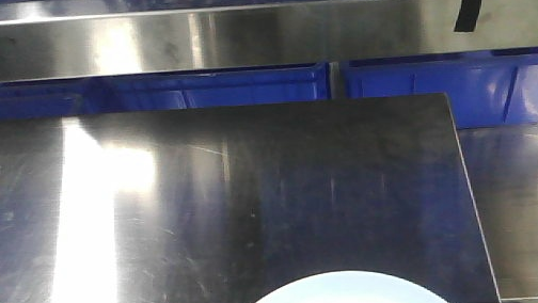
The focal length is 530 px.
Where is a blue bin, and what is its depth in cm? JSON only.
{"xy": [253, 85], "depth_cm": 96.0}
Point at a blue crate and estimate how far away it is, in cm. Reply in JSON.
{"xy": [524, 85], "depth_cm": 106.5}
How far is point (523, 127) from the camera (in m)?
1.14
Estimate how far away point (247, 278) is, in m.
0.39
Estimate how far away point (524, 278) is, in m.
0.86
